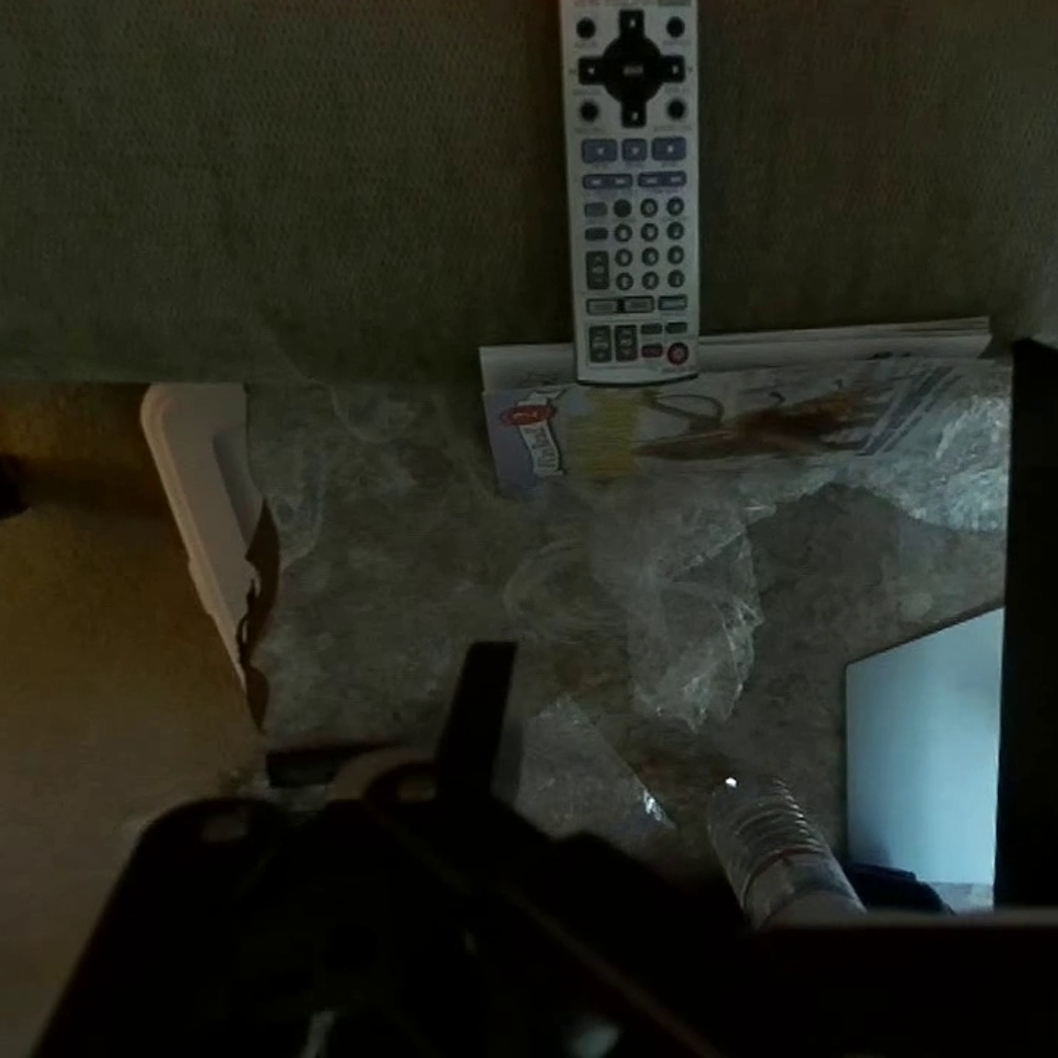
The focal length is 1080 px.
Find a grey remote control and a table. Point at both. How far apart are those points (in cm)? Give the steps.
Grey remote control: at (631, 193), depth ≈ 41.2 cm
Table: at (842, 548), depth ≈ 66.9 cm
Difference in the image plane ≈ 19.4 cm
Depth difference = 66.9 - 41.2 = 25.7 cm
Distance = √(difference in the image plane² + depth difference²) = √(19.4² + 25.7²) = 32.2 cm
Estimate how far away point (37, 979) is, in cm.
132.1
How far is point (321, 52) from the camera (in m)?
0.393
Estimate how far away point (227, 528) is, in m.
1.037
